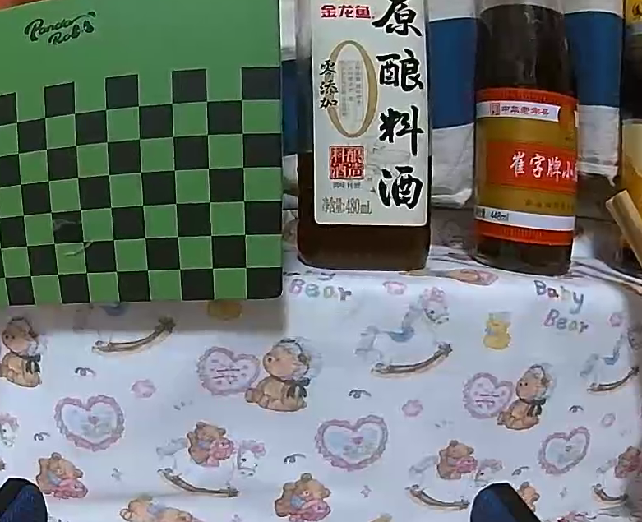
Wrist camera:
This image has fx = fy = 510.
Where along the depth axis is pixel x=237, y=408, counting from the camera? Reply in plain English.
The distance between the lens and pixel x=237, y=408 is 234 mm.
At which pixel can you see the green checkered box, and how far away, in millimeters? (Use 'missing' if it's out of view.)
x=94, y=151, 182 mm
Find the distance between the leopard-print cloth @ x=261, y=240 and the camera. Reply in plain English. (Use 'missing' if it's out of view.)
missing
